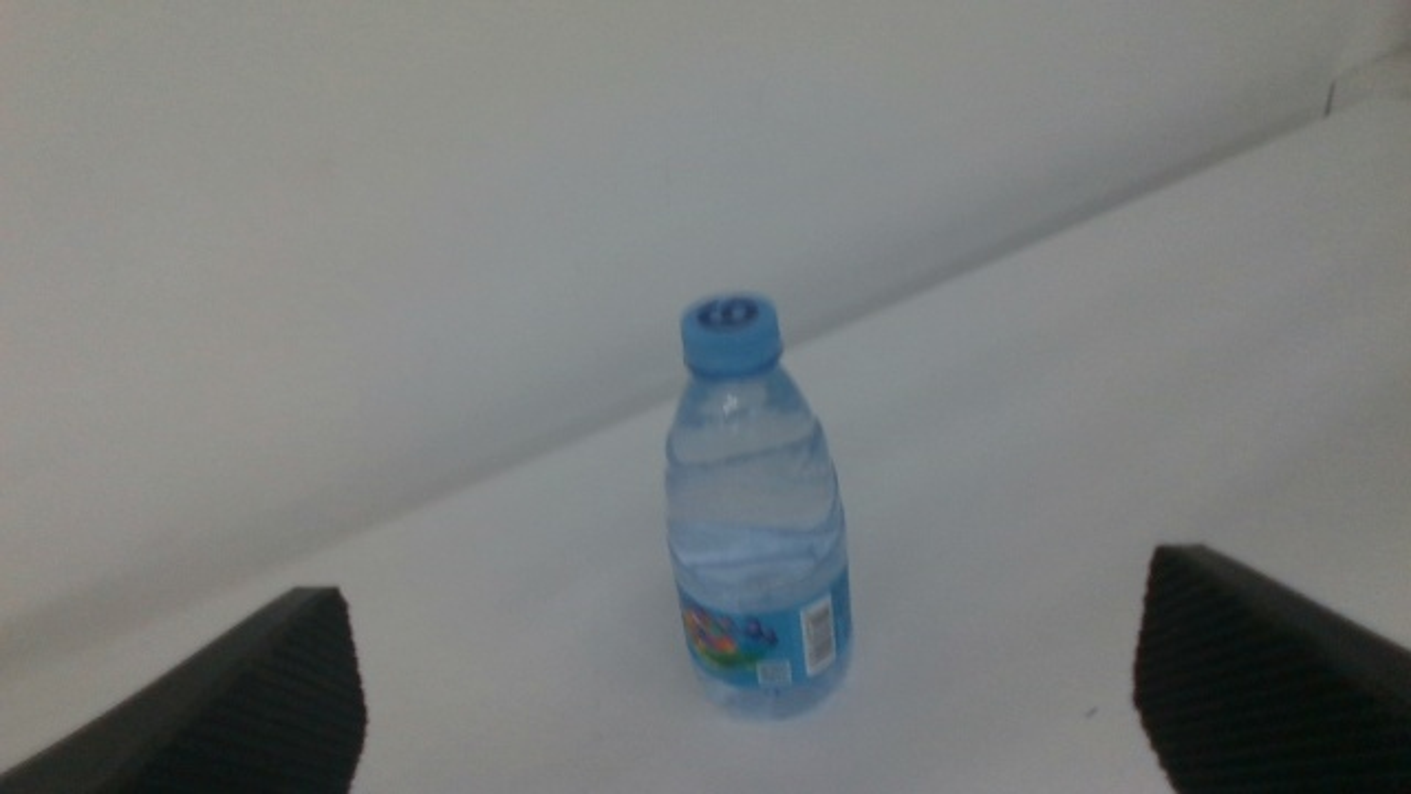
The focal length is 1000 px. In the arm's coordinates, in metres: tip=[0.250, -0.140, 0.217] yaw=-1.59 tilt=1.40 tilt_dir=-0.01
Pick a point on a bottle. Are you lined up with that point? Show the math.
Bottle: at (757, 519)
Spot straight below the gripper: below the picture
Error right in the picture ≈ 0.002 m
Error up in the picture ≈ 0.175 m
Picture right, in the arm's axes = (cos(yaw), sin(yaw)) = (cos(-1.59), sin(-1.59)) = (-0.019, -1.000)
Picture up, in the arm's axes = (-sin(yaw), cos(yaw)) = (1.000, -0.019)
Move = error right × picture right + error up × picture up = 0.002 × (-0.019, -1.000) + 0.175 × (1.000, -0.019) = (0.175, -0.005) m
Goal = tip + move = (0.250, -0.140) + (0.175, -0.005) = (0.425, -0.145) m
Distance to move = √(0.175² + (-0.005)²) = 0.175 m
Lined up (within 0.02 m)? 0.175 ≥ 0.02, so no
